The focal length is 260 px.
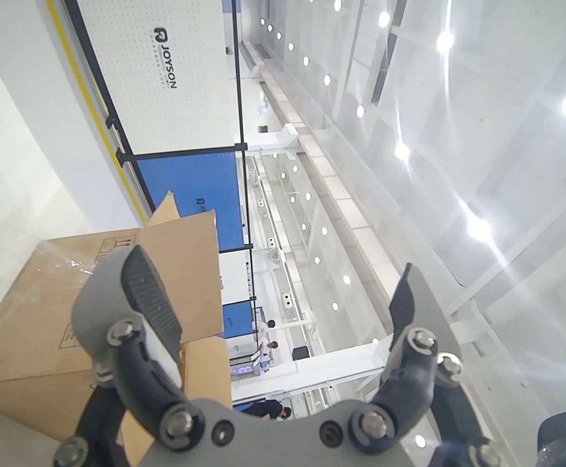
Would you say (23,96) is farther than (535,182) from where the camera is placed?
No

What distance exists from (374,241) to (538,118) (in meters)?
2.894

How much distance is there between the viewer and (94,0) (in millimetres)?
1599

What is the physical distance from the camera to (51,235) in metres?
0.405

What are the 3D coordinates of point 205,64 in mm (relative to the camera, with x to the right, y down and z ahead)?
(-614, -1328, 2048)

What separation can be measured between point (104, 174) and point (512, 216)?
12.638 feet

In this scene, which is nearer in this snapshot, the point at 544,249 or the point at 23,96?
the point at 23,96

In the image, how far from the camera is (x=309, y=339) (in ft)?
19.268

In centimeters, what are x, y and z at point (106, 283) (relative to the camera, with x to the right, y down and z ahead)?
(-6.1, 1.7, 8.4)

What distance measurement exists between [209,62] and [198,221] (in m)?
2.191

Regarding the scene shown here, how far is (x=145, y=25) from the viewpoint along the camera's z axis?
1.774m

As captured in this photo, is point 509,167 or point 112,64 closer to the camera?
point 112,64

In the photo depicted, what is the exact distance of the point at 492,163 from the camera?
9.022 ft

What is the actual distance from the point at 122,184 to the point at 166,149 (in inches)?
20.74

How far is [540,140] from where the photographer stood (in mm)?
2270

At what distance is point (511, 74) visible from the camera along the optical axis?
2.430 metres

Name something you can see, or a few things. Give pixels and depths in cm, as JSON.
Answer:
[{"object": "box", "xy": [37, 311], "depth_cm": 24.5}]

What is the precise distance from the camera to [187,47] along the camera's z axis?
1937 mm
